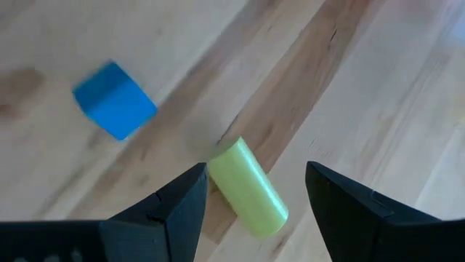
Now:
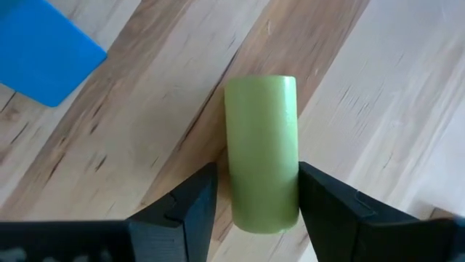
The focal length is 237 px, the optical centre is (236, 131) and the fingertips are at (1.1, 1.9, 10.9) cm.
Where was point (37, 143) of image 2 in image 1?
[107, 163]
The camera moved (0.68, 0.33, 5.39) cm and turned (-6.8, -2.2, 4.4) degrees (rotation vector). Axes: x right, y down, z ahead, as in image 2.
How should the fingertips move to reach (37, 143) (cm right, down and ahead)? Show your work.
Same point in image 1: (107, 163)
Lens distortion: small
With the camera's turn undone = (107, 163) rotated by (6.8, 2.2, -4.4) degrees = (122, 143)
Parallax in x = 122 - 37 = 85 px
Pixels from centre = 122 - 236 = -114 px
Depth = (focal length * move right - pixels from centre * move ahead) / parallax = (237 * 0.68 - (-114) * 5.39) / 85 = (161.16 - (-614.46)) / 85 = 775.62 / 85 = 9.1 cm
Right of the camera = (x - centre x) * depth / focal length = (37 - 236) * 9.1 / 237 = -7.6 cm
Down from the camera = (y - centre y) * depth / focal length = (143 - 131) * 9.1 / 237 = 0.5 cm
From the fingertips = (right, down, depth) - fingertips = (-7.6, 0.5, 9.1) - (1.1, 1.9, 10.9) = (-8.7, -1.4, -1.8) cm
If I closed now, would that point be between the fingertips? no
